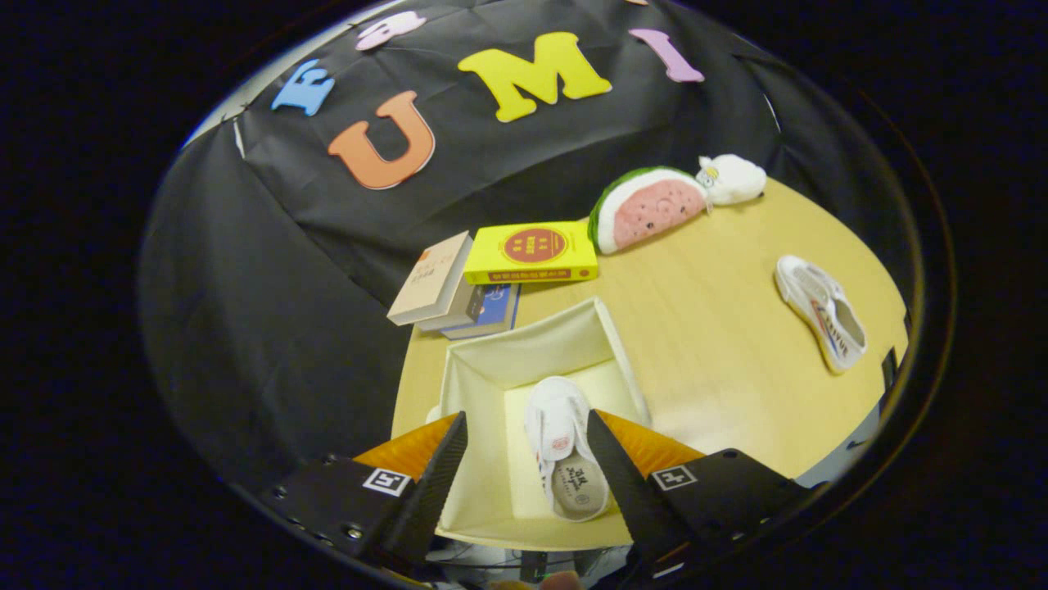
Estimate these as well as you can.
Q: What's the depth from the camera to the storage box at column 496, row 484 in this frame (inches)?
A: roughly 10.0 in
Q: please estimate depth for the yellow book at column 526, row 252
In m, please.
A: roughly 0.522 m
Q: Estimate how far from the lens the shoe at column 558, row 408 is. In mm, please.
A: roughly 321 mm
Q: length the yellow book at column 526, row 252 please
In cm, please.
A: roughly 25.7 cm
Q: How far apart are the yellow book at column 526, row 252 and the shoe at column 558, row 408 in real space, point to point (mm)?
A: roughly 341 mm
